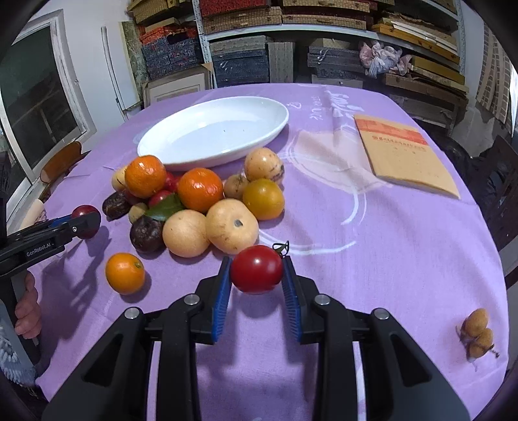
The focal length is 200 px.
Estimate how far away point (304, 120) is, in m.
0.34
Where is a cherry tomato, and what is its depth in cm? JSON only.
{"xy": [256, 269], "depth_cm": 10.5}
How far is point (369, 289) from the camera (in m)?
0.13
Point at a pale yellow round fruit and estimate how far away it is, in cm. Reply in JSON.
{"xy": [184, 233], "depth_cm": 15.5}
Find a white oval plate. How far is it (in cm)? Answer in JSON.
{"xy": [211, 133], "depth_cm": 32.5}
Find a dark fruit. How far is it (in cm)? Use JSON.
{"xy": [90, 208], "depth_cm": 16.8}
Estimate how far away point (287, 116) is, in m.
0.27
